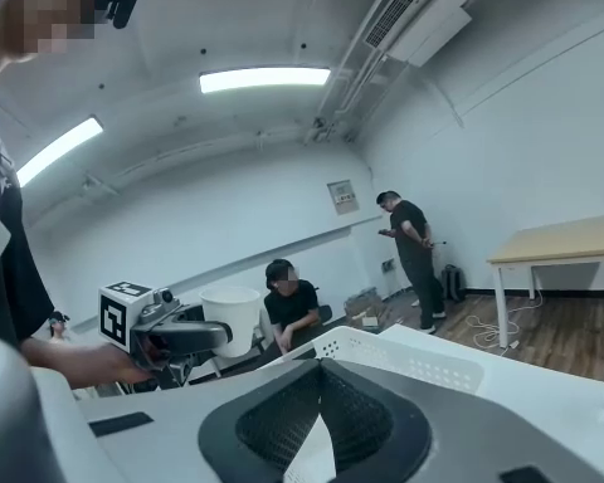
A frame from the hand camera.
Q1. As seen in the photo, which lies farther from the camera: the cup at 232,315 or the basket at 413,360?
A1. the basket

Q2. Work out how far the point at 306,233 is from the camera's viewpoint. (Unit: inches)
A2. approximately 113.6 inches

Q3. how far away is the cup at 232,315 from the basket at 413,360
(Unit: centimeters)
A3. approximately 28.2 centimeters

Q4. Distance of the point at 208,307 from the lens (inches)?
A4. approximately 8.4 inches

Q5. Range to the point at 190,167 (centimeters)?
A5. approximately 268.5 centimeters

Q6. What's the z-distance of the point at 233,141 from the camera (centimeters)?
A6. approximately 268.8 centimeters

